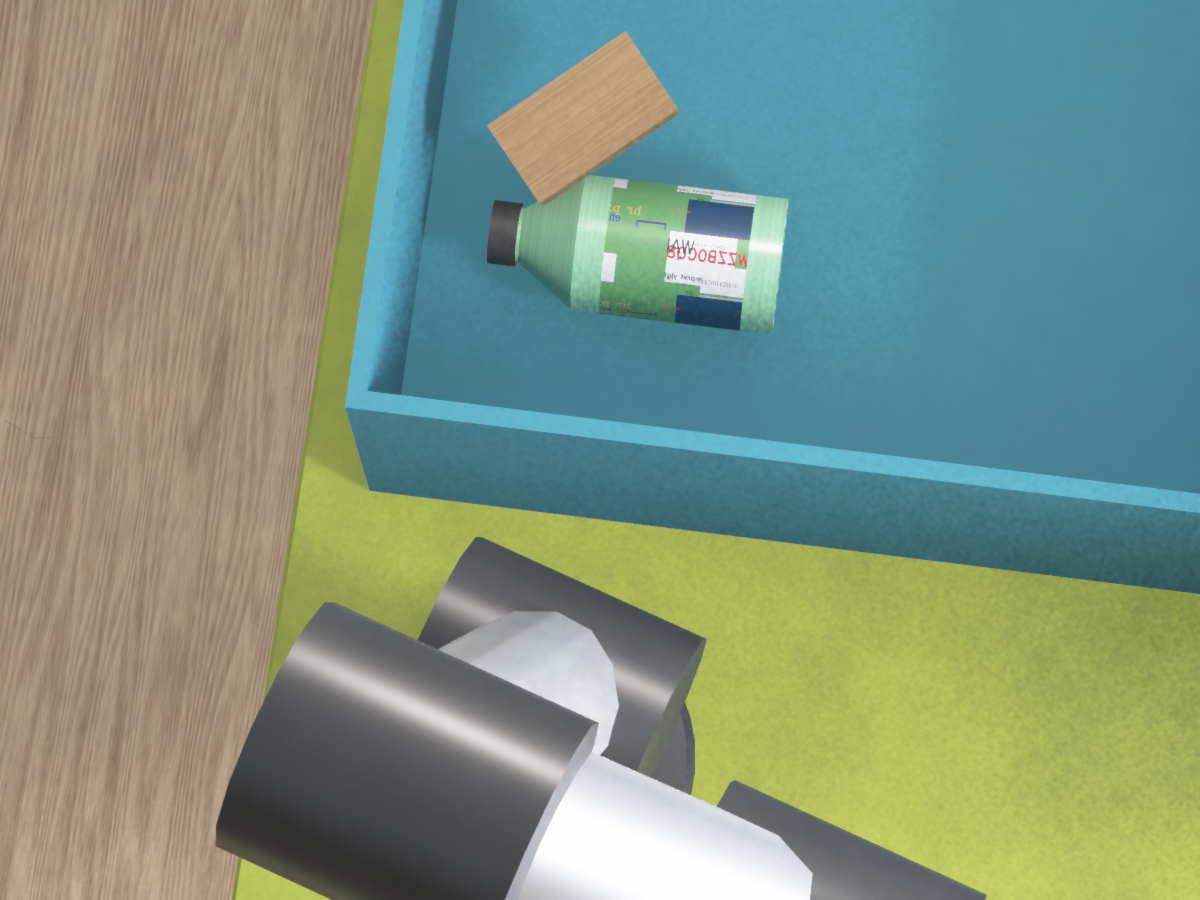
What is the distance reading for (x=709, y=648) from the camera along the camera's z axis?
2.244 meters

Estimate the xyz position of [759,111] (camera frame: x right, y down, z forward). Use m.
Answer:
(0.076, -0.162, 2.299)

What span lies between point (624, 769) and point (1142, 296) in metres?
0.605

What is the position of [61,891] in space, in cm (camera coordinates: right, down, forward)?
(-32.3, 26.5, 288.5)

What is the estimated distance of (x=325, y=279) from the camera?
2967mm

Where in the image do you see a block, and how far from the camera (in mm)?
(583,119), 2177 mm

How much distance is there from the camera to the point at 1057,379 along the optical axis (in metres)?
2.267

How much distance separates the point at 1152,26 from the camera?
2305 mm

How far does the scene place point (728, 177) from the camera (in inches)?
90.23

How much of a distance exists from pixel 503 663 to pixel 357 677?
0.484 feet

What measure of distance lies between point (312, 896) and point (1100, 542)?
399mm

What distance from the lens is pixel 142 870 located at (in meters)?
2.887

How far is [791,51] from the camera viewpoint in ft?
7.564

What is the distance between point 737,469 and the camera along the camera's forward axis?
2.117 m

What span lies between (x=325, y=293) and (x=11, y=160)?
21.5 cm

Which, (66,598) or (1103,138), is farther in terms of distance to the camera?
(66,598)

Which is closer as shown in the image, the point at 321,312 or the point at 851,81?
the point at 851,81

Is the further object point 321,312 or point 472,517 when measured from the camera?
point 321,312
